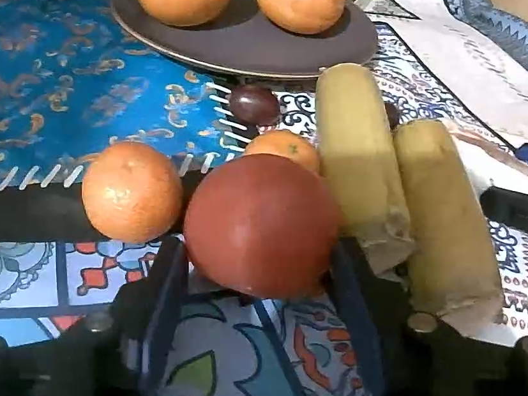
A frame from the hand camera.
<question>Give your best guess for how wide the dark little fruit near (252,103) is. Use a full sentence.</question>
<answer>From the image, the width of the dark little fruit near (252,103) is estimated at 1.0in.</answer>
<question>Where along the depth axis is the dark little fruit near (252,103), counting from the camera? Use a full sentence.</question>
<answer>The dark little fruit near (252,103) appears at a camera distance of 7.9in.</answer>
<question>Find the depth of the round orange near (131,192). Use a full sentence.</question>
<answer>The camera sees the round orange near (131,192) at a depth of 4.8in.</answer>
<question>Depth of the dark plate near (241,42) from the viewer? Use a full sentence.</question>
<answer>The distance from the camera to the dark plate near (241,42) comes out to 10.0in.</answer>
